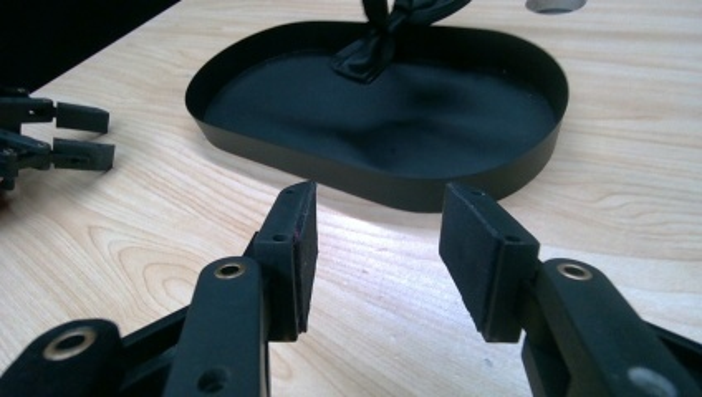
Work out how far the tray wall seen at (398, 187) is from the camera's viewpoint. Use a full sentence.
The tray wall seen at (398, 187) appears at a camera distance of 19.6 centimetres.
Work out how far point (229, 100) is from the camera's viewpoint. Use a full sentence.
Point (229, 100) appears at a camera distance of 33.6 centimetres.
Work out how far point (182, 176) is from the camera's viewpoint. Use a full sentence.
Point (182, 176) appears at a camera distance of 27.9 centimetres.
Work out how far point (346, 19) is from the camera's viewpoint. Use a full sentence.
Point (346, 19) appears at a camera distance of 40.0 centimetres.
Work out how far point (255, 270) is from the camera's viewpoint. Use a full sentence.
Point (255, 270) appears at a camera distance of 6.8 centimetres.
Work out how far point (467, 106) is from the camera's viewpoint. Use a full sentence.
Point (467, 106) appears at a camera distance of 25.4 centimetres.
